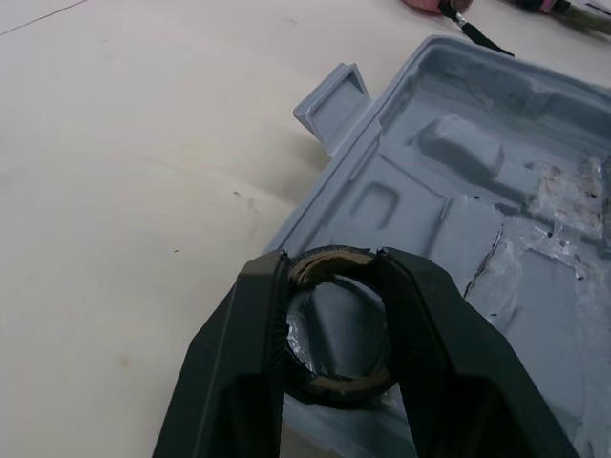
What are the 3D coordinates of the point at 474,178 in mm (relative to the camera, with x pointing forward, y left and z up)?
(153, -71, 21)

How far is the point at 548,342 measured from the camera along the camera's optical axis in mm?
117

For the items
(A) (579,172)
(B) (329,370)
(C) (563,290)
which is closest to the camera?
(B) (329,370)

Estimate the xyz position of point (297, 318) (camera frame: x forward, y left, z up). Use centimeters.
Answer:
(10.1, 0.2, -2.4)

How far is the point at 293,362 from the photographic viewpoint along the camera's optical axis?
0.292 feet

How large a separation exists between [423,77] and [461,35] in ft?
0.335

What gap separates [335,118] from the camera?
0.144m

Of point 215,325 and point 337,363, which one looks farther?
point 337,363

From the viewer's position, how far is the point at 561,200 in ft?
0.509

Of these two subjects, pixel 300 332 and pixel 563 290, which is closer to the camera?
pixel 300 332

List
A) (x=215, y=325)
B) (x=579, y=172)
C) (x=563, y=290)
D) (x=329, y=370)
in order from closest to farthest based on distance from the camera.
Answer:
(x=215, y=325), (x=329, y=370), (x=563, y=290), (x=579, y=172)

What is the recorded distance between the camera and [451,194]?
0.151m

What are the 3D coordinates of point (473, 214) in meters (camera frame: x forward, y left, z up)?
(0.144, -0.066, 0.006)

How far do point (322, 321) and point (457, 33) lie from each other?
253 mm

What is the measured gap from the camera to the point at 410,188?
0.152 meters

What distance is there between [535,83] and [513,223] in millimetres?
79

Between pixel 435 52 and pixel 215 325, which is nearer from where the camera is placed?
pixel 215 325

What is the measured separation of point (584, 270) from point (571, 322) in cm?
2.5

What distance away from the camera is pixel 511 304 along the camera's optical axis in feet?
0.405

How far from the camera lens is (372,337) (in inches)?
3.90

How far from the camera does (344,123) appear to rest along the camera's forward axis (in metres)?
0.147

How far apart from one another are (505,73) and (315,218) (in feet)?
0.437

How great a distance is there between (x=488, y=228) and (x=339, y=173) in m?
0.061
